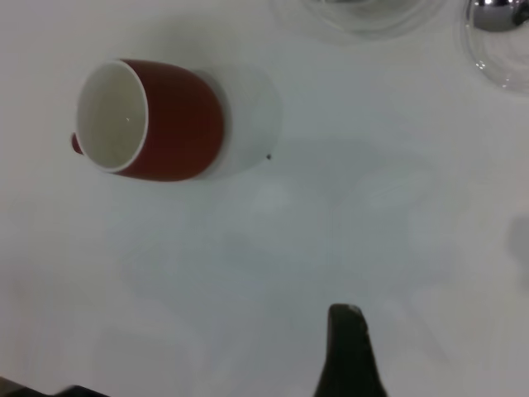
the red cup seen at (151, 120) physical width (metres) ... 0.112
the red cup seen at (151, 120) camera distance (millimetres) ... 344
